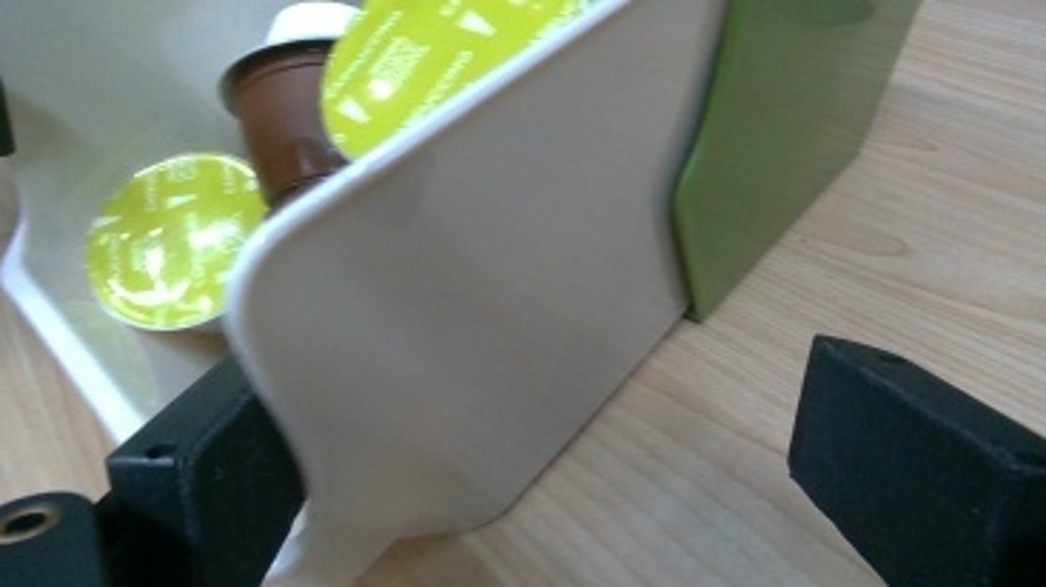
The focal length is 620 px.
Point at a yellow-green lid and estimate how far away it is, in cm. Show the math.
Pixel: (183, 212)
Opposite edges: (132, 324), (206, 154)
Size in pixels = √((206 - 132)² + (324 - 154)²) = 185 px
Physical size ≈ 5.2 cm
Depth = focal length × physical size / size in pixels = 620 × 5.2 / 185 = 17.4 cm
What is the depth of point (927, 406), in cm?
7.1
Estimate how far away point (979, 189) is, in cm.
22.1
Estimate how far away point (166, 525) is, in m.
0.061
